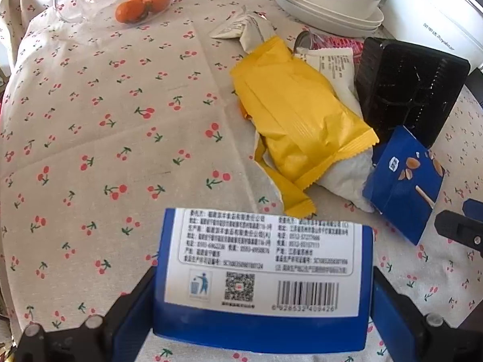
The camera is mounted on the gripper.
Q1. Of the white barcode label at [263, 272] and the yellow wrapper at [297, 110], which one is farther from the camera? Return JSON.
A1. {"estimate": "yellow wrapper"}

